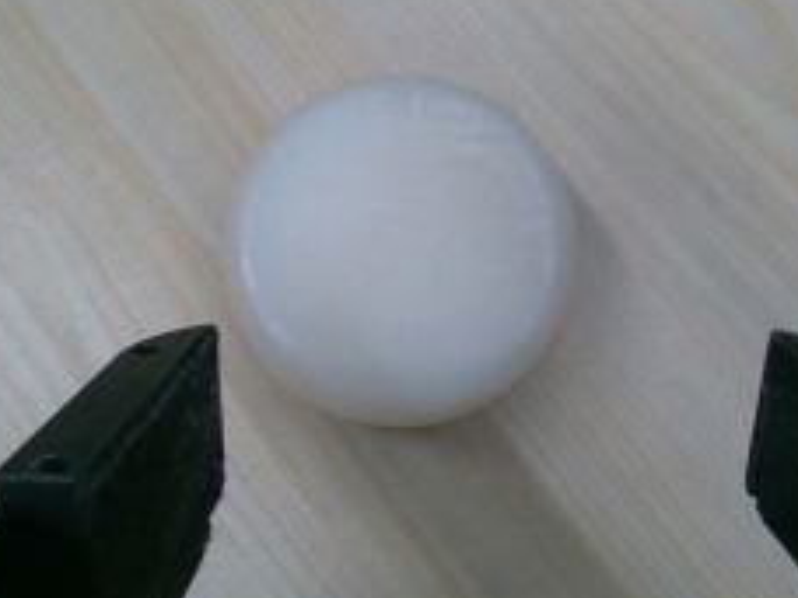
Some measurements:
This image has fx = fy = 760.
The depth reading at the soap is 13.6 cm.
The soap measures 6.1 cm across.
